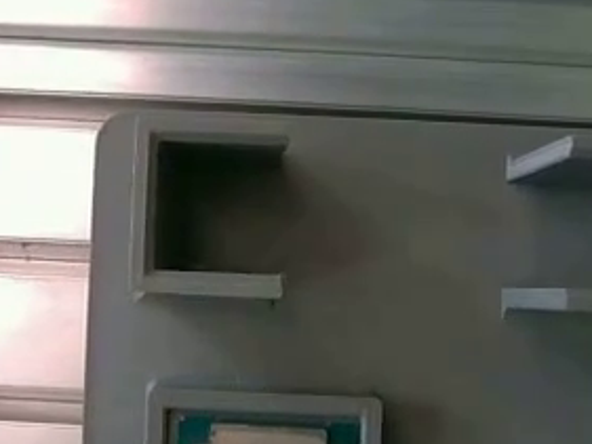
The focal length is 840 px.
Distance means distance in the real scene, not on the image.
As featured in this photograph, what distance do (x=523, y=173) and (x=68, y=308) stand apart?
0.12 m

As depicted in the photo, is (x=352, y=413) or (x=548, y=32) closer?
(x=352, y=413)

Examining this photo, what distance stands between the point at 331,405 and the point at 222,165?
6.6 cm

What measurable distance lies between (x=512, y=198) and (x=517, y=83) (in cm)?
3.3

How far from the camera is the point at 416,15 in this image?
235mm

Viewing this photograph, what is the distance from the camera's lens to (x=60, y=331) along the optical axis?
218 mm

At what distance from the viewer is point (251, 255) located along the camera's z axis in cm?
21.8

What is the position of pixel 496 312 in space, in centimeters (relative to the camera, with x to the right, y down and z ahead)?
(5.2, 2.4, 22.3)

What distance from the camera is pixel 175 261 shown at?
21.1cm

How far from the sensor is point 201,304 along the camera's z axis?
0.21 m

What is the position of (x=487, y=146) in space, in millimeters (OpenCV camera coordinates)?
(49, -19, 226)

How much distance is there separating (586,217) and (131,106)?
0.406 ft

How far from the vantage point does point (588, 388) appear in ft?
0.73

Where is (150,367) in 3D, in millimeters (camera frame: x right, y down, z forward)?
(-38, 38, 213)

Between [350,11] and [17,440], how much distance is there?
5.78 inches

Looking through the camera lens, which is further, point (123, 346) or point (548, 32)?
point (548, 32)

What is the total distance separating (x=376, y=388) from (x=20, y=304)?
97 mm

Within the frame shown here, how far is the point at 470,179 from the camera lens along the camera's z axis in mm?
225

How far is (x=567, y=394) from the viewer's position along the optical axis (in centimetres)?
22.3

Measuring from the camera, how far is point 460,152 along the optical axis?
225 millimetres
